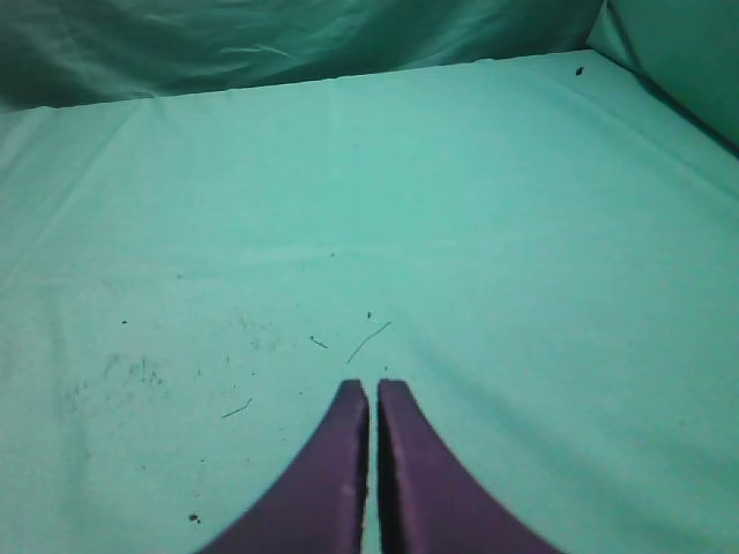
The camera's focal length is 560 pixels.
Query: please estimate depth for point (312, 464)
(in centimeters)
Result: Around 8.3 centimeters.
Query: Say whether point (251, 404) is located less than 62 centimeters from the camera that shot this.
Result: Yes.
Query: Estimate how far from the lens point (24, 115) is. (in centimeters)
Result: Around 68.3 centimeters.
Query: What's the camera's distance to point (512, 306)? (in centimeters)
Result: Around 32.4 centimeters.
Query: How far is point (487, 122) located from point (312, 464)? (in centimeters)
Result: Around 47.1 centimeters.
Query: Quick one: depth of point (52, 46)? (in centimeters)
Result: Around 65.5 centimeters.
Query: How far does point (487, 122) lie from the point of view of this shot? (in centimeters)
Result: Around 51.4 centimeters.
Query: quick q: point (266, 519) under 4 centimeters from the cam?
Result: No.
